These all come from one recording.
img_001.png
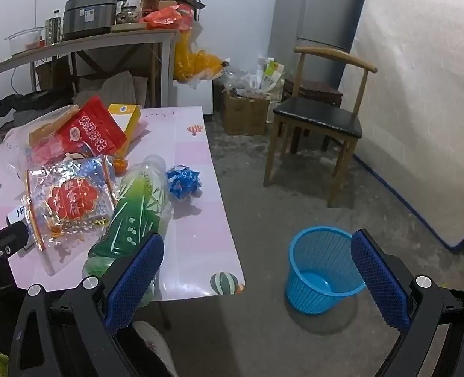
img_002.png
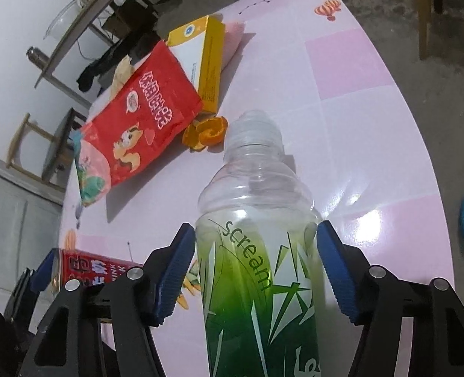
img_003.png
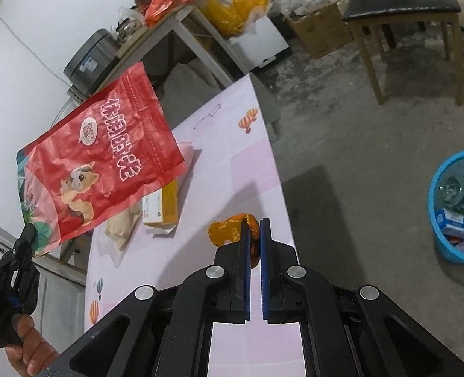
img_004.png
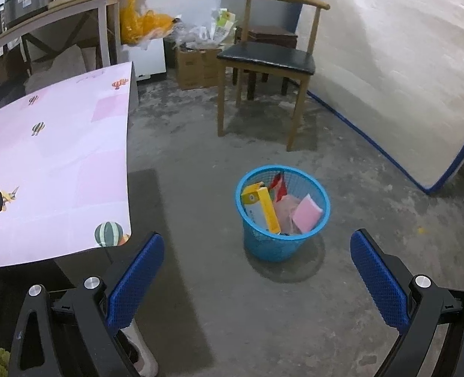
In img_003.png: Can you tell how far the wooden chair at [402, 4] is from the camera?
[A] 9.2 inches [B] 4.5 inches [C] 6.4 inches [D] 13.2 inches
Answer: D
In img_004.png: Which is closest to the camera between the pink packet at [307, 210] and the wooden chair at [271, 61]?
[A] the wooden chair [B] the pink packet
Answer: B
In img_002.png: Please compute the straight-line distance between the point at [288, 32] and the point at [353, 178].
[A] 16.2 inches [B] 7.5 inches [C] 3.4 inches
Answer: B
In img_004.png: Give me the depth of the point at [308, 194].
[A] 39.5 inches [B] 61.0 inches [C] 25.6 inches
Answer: C
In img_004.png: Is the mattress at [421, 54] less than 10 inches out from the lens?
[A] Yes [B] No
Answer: B
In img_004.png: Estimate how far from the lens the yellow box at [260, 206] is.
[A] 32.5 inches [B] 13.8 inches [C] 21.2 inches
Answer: C
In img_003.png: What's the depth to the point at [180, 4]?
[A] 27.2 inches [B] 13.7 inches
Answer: A
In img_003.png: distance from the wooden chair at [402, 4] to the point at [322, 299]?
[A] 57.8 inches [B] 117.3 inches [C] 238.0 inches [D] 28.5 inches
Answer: D
